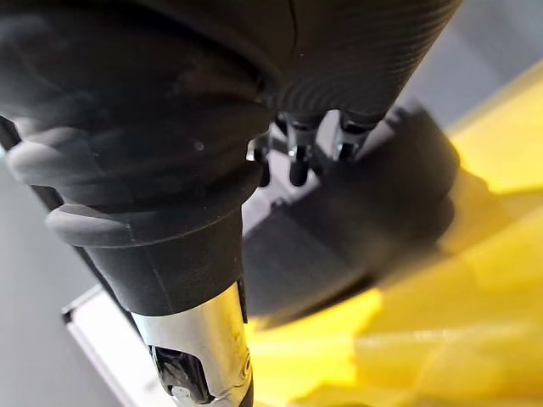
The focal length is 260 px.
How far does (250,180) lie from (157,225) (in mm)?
28

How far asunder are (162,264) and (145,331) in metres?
0.031

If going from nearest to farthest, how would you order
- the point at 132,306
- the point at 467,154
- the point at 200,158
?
the point at 200,158, the point at 132,306, the point at 467,154

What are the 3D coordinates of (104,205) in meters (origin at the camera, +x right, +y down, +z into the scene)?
(-0.039, -0.002, 0.062)

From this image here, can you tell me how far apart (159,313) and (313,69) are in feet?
0.281

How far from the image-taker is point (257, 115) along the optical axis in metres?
0.064

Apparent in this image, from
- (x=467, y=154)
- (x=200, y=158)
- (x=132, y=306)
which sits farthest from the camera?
(x=467, y=154)

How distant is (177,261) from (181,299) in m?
0.015

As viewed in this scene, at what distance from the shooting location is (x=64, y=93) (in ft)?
0.149

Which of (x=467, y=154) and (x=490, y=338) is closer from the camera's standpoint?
(x=490, y=338)

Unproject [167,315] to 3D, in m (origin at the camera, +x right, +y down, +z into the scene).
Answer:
(-0.032, 0.032, 0.083)

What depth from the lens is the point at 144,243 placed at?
0.210 feet

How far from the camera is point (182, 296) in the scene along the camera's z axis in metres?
0.080

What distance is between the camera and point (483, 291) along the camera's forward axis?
0.101m

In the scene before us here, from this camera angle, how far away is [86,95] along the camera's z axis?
0.046 metres

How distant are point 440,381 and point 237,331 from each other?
0.074 metres

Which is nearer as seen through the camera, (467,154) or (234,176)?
(234,176)

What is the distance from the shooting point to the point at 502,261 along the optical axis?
0.104 metres

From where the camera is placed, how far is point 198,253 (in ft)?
0.247

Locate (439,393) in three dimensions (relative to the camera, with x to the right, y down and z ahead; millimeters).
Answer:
(60, 62, 89)

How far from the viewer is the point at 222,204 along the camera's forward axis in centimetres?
6.7

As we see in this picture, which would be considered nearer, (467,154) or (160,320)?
(160,320)
